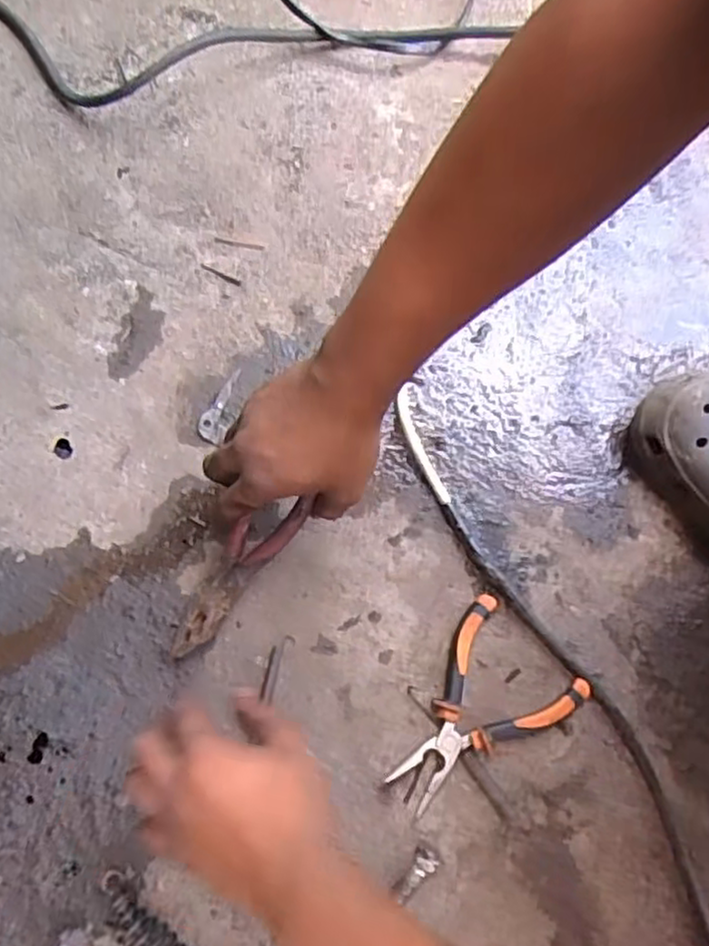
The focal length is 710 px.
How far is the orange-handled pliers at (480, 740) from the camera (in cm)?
48.7
